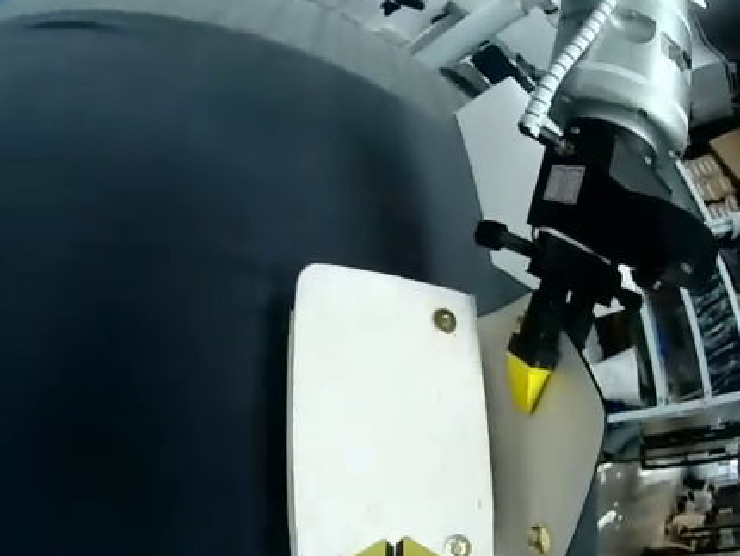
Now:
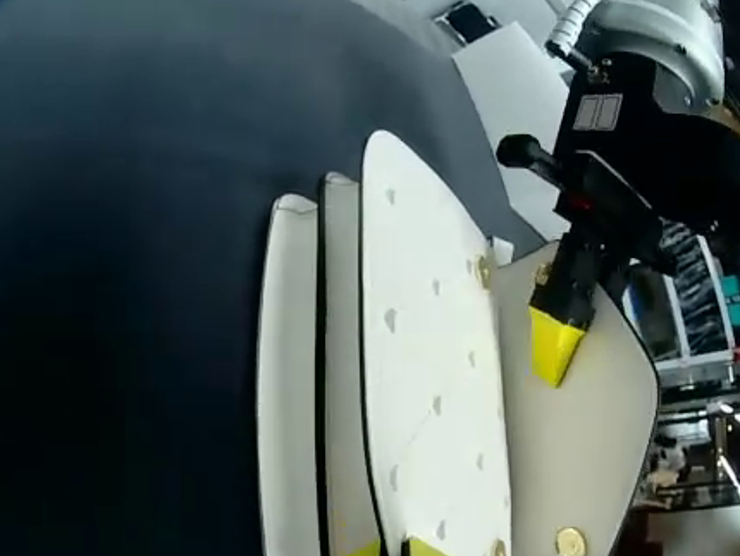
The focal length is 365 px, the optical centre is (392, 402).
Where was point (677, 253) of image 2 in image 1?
[702, 292]
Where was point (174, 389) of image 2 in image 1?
[207, 410]
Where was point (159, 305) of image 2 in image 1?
[200, 359]
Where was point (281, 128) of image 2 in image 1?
[284, 226]
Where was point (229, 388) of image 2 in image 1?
[240, 411]
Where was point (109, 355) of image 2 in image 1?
[169, 386]
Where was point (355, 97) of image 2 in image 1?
[349, 185]
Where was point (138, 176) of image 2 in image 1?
[185, 271]
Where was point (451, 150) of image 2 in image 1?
[438, 219]
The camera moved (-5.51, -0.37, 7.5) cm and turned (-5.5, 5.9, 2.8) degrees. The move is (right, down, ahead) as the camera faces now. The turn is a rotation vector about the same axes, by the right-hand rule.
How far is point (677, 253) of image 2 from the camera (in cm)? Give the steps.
Same point in image 1: (702, 292)
Lens distortion: too large to triangulate
Depth ≈ 174.9 cm
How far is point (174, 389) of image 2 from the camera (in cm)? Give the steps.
Same point in image 1: (207, 410)
Lens distortion: too large to triangulate
Depth ≈ 11.2 cm
